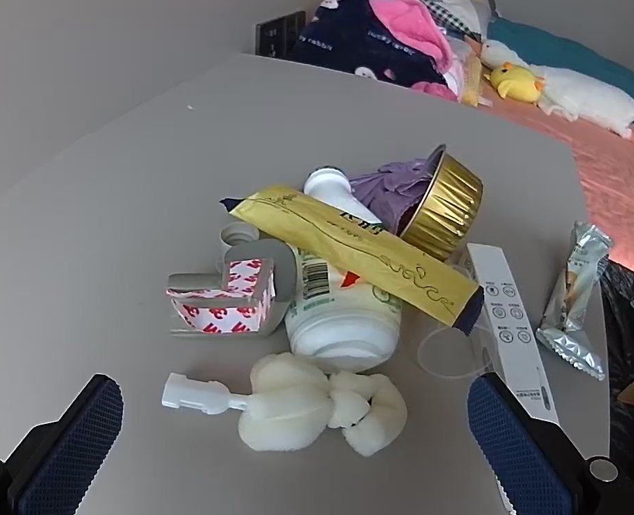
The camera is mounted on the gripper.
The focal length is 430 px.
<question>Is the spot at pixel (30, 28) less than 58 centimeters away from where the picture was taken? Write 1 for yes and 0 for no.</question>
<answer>1</answer>
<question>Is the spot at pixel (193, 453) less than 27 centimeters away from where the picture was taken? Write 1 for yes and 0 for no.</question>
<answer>1</answer>
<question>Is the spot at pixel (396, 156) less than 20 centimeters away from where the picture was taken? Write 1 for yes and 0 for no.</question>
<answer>0</answer>
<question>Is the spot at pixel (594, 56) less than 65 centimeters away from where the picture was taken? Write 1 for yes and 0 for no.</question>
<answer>0</answer>
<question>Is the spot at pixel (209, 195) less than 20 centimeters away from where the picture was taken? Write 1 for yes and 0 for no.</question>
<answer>0</answer>
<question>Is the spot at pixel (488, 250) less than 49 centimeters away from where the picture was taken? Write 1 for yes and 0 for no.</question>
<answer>1</answer>
